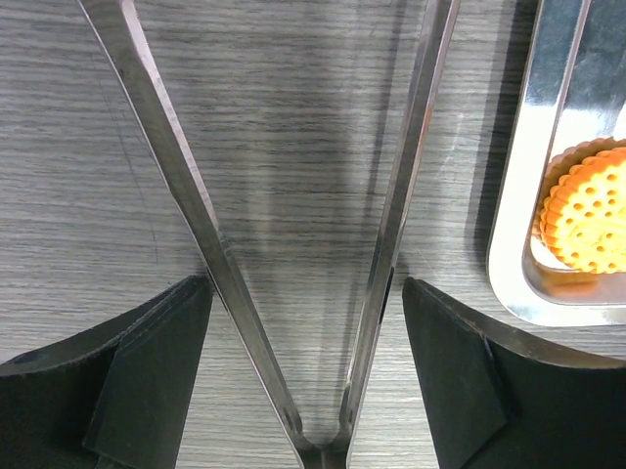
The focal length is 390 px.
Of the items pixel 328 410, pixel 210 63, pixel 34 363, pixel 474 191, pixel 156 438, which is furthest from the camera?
pixel 328 410

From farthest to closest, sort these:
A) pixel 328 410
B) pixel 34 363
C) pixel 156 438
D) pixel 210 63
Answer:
pixel 328 410
pixel 210 63
pixel 156 438
pixel 34 363

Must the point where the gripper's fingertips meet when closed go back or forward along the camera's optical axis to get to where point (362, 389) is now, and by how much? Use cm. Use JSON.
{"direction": "forward", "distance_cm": 2.6}

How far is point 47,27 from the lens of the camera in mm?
113

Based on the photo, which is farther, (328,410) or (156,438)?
(328,410)

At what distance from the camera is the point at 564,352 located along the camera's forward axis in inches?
2.99

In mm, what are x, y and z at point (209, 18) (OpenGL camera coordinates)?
(-31, 65, -113)

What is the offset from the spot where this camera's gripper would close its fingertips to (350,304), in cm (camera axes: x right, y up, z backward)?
(1.8, -1.0, -0.8)

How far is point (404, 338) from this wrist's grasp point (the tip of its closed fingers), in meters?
0.051

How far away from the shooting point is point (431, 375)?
0.374ft

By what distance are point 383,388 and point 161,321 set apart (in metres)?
0.117

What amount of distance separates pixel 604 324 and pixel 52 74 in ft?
0.719

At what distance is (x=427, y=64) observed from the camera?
0.120 meters

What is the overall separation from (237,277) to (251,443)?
0.319ft

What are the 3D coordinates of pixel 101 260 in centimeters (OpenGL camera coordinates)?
(-8.1, -0.9, -14.6)

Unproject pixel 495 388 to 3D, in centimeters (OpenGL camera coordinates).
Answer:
(3.6, -3.0, -7.5)

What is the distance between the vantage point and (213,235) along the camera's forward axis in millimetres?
143

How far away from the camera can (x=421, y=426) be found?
19.0cm

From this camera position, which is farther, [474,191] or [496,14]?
[474,191]

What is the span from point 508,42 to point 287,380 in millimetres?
156

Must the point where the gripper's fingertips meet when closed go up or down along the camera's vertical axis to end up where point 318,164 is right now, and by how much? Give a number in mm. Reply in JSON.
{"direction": "up", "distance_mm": 43}

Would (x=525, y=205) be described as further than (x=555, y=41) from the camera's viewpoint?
Yes

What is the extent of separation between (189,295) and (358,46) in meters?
0.094

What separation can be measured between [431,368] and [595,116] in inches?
3.95

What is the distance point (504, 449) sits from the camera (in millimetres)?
75

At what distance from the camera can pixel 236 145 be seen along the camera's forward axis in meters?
0.129

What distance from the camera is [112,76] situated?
0.119 meters
